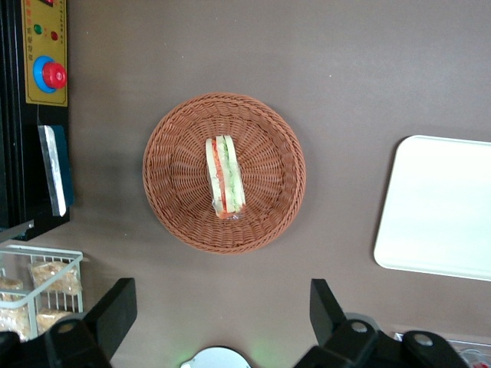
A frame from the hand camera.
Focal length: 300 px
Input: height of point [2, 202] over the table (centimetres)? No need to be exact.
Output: 15 centimetres.
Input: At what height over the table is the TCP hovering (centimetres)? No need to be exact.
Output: 42 centimetres.
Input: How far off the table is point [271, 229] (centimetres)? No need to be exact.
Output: 5 centimetres.
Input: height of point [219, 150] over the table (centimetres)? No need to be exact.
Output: 5 centimetres.
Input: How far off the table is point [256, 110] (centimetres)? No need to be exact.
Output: 5 centimetres.
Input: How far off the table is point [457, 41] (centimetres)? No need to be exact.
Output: 0 centimetres.
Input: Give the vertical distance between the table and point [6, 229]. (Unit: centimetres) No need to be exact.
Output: 16 centimetres.
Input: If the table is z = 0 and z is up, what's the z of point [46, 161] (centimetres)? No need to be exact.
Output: 11 centimetres.
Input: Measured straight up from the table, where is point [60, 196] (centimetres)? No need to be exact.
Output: 11 centimetres.
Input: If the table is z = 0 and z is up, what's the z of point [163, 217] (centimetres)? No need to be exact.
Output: 5 centimetres.
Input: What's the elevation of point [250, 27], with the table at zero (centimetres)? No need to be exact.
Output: 0 centimetres.
